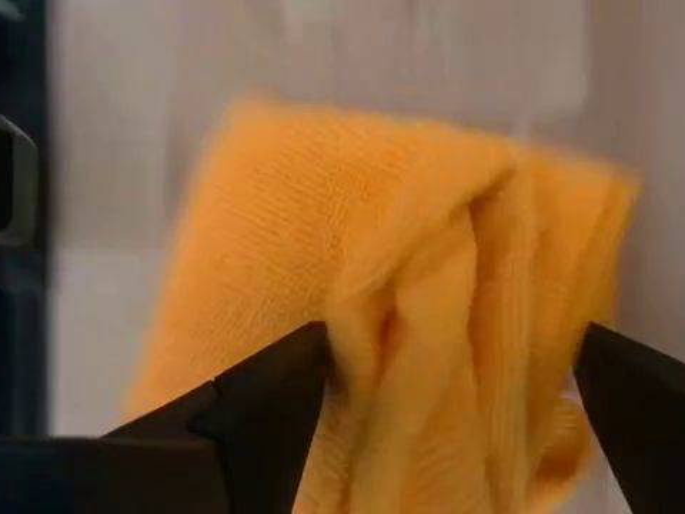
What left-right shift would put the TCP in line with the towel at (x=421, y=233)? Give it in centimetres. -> Left: 0.9 centimeters.
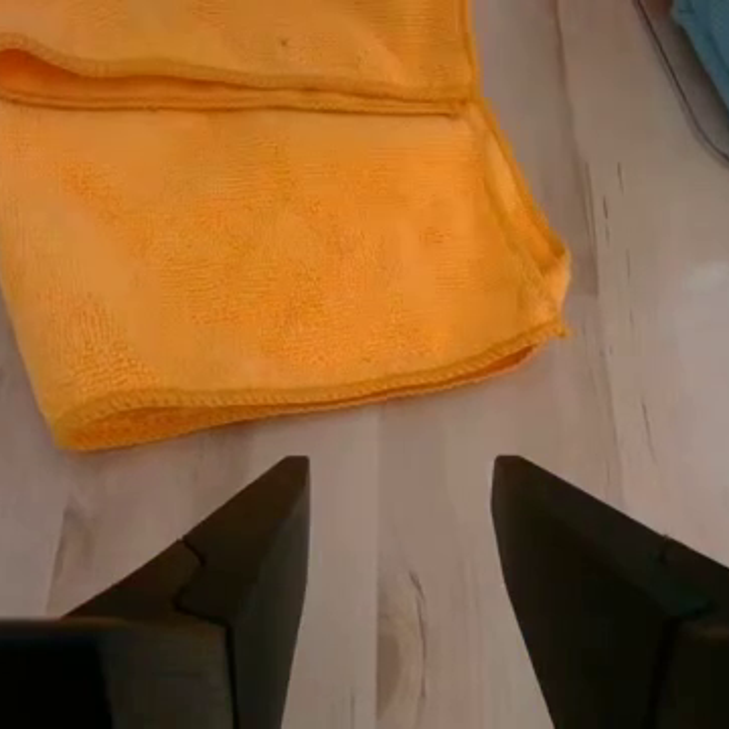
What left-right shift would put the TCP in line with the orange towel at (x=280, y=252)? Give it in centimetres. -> Left: 3.4 centimeters.
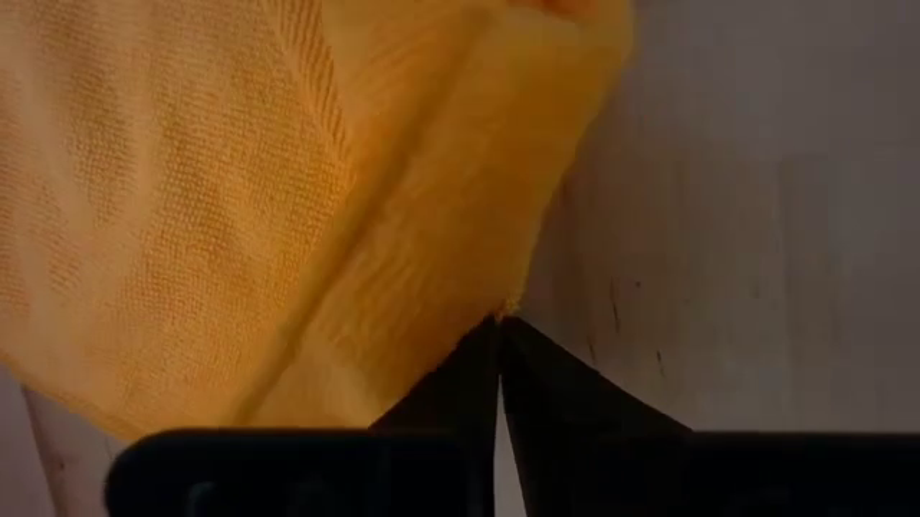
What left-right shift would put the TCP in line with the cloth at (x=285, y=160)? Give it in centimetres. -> Left: 5.6 centimeters.
